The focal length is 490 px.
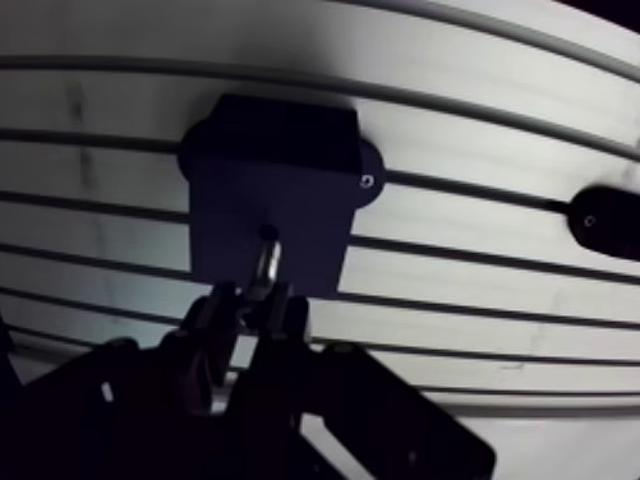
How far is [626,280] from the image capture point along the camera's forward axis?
329 mm

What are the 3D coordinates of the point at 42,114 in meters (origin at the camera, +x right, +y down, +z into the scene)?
(-0.172, -0.078, 0.261)

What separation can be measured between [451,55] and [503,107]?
44mm

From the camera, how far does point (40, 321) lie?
0.38 m

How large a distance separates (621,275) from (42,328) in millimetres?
487

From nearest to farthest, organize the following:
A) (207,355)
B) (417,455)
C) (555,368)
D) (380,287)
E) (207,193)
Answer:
(417,455) < (207,355) < (207,193) < (380,287) < (555,368)

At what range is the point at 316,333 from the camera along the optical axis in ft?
1.21

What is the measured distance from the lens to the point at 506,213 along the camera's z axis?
0.30 meters

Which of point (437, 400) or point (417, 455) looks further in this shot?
point (437, 400)

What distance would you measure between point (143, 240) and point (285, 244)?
13.9 centimetres

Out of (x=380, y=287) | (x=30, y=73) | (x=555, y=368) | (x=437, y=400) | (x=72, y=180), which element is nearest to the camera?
(x=30, y=73)

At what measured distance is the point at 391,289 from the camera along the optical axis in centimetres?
33.8

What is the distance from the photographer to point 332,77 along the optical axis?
25.6cm

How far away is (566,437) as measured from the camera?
45.1cm

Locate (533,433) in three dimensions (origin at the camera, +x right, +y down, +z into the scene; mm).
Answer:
(219, 200, 443)

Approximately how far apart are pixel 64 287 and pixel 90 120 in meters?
0.15

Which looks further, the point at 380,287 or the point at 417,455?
the point at 380,287

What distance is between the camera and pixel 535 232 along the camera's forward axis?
30.4cm

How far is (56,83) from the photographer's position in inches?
9.80

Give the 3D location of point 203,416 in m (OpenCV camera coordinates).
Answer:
(-0.025, 0.038, 0.099)

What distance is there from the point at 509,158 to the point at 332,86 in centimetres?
11.2

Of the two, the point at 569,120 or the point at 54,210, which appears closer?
the point at 569,120

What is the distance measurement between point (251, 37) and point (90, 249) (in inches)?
7.57
